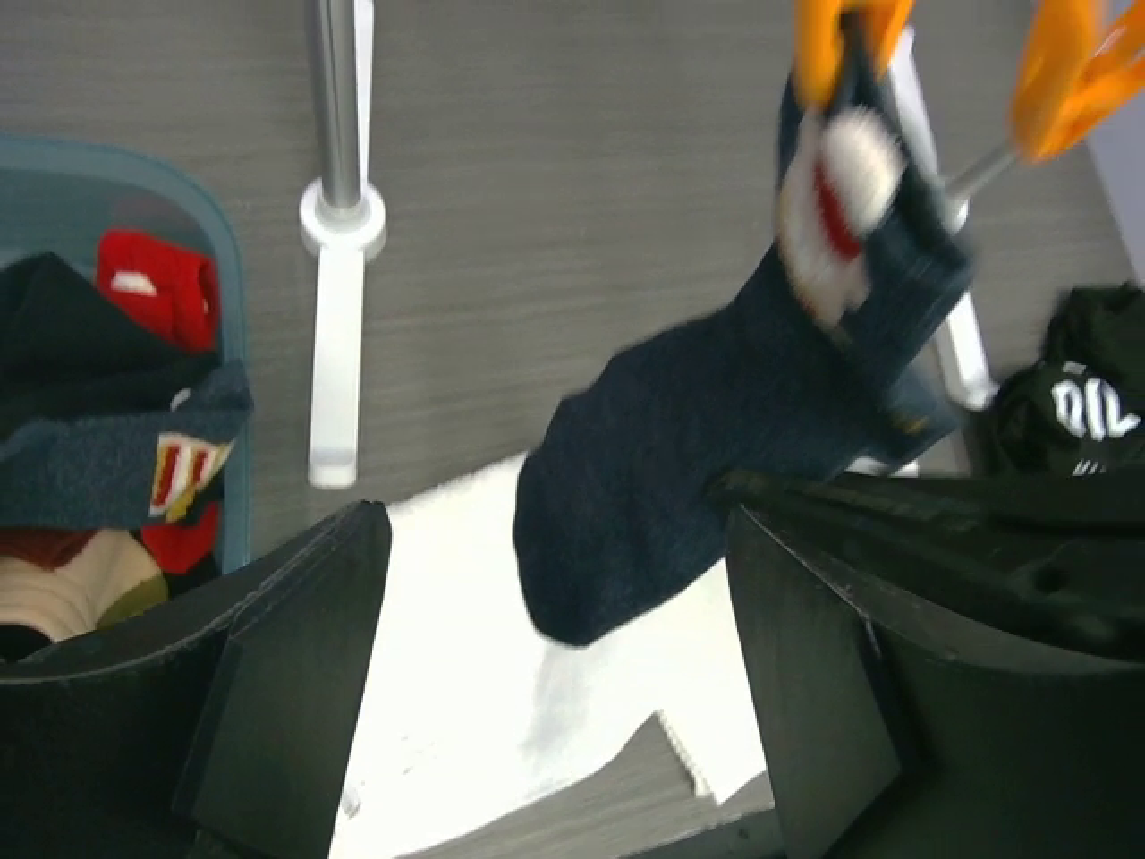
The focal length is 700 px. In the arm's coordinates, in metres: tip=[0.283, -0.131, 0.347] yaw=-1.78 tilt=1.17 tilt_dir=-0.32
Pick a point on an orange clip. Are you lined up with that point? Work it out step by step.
Orange clip: pixel (823, 45)
Going straight down, the gripper lands at: (438, 599)
Gap right in the image: about 0.048 m
Gap up in the image: about 0.097 m
Image right, in the arm's axes = (cos(yaw), sin(yaw)) = (cos(-1.78), sin(-1.78)) = (-0.208, -0.978)
Image up, in the arm's axes = (-sin(yaw), cos(yaw)) = (0.978, -0.208)
Move = gap right * image right + gap up * image up = 0.048 * (-0.208, -0.978) + 0.097 * (0.978, -0.208) = (0.085, -0.067) m
Goal = tip + move = (0.283, -0.131) + (0.085, -0.067) = (0.368, -0.198) m
Distance to move = sqrt(0.085^2 + (-0.067)^2) = 0.108 m
Lined up (within 0.02 m)? 0.108 >= 0.02, so no
